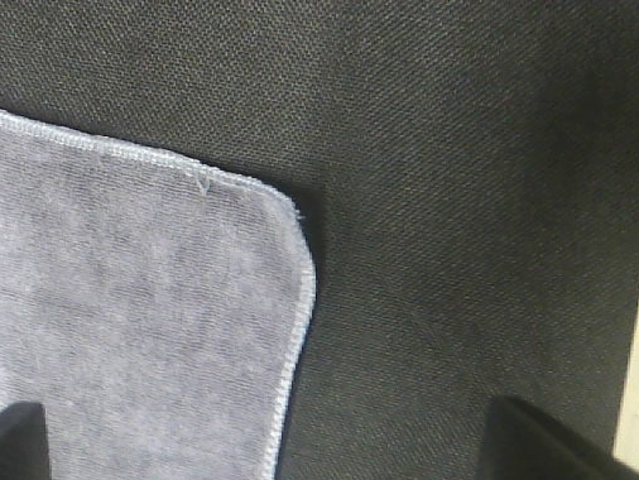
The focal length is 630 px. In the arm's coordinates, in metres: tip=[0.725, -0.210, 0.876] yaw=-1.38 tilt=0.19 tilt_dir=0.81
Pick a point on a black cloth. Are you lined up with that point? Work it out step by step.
Black cloth: at (465, 150)
Going straight down, the gripper lands at: (290, 293)
Error right in the image: about 0.062 m
Error up in the image: about 0.054 m
Image right, in the arm's axes = (cos(yaw), sin(yaw)) = (cos(-1.38), sin(-1.38)) = (0.190, -0.982)
Image up, in the arm's axes = (-sin(yaw), cos(yaw)) = (0.982, 0.190)
Move = error right * image right + error up * image up = 0.062 * (0.190, -0.982) + 0.054 * (0.982, 0.190) = (0.065, -0.051) m
New position = tip + move = (0.725, -0.210) + (0.065, -0.051) = (0.790, -0.261) m
Length of the move = sqrt(0.065^2 + (-0.051)^2) = 0.083 m
Lined up (within 0.02 m)? 0.083 >= 0.02, so no
